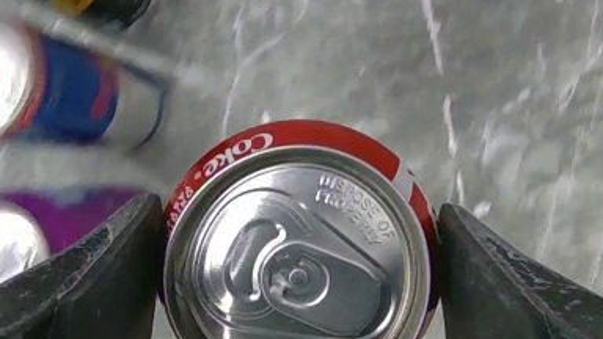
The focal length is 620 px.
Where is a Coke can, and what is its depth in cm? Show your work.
Pixel: (302, 297)
Opposite edges: (165, 261), (431, 268)
Size in pixels = √((431 - 165)² + (268 - 261)²) = 266 px
Real size ≈ 5.4 cm
Distance = focal length × real size / size in pixels = 620 × 5.4 / 266 = 12.6 cm
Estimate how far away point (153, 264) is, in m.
0.126
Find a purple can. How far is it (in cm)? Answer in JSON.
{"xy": [11, 231], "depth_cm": 24.6}
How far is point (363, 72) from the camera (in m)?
0.342
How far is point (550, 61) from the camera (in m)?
0.327
